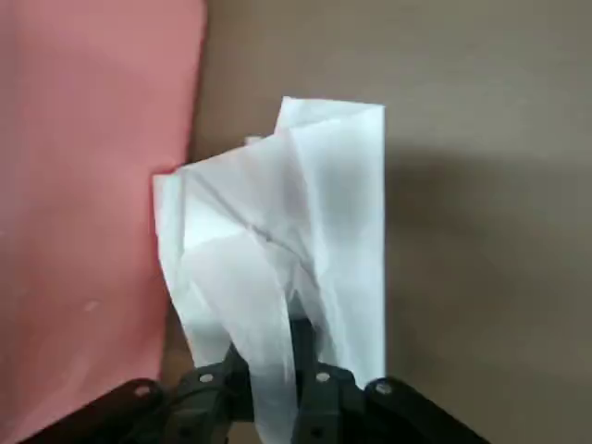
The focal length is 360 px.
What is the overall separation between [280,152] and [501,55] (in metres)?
0.09

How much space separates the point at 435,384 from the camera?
0.520ft

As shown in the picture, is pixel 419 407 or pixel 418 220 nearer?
pixel 419 407

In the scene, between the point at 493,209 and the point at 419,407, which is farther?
the point at 493,209

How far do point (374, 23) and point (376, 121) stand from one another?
0.122ft

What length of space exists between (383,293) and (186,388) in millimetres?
90

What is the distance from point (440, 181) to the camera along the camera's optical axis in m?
0.14

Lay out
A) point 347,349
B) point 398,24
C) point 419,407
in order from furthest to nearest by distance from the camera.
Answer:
point 347,349 > point 398,24 > point 419,407

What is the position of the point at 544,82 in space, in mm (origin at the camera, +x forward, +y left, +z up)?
(126, -88, 51)

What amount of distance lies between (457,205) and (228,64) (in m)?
0.11

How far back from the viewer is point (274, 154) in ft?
0.51

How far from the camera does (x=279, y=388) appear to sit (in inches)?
4.60

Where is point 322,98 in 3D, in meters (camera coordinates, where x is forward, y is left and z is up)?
(0.149, -0.010, 0.053)

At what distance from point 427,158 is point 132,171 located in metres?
0.12

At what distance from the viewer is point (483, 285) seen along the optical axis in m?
0.14

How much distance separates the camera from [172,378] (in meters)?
0.20

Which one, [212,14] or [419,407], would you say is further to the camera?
[212,14]

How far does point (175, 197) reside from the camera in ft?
0.52

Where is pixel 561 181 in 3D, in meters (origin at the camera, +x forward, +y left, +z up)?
(0.131, -0.097, 0.016)

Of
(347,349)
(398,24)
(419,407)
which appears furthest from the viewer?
(347,349)

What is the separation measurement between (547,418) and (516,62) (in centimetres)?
14.3

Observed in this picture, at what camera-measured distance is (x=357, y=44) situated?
0.464ft

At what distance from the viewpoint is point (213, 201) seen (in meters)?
0.16
